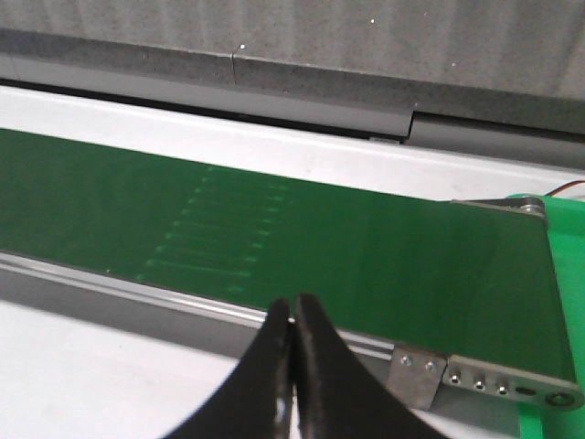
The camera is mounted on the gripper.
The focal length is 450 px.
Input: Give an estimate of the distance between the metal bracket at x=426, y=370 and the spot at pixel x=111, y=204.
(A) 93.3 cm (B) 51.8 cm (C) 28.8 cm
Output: C
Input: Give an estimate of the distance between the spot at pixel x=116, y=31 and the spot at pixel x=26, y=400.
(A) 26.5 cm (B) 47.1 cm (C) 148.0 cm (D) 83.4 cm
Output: B
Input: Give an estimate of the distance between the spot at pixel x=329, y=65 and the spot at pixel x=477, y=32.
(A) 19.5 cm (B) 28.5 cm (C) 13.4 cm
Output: A
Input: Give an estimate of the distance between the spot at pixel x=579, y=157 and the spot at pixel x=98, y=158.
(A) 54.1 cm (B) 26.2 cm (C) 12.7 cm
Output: A
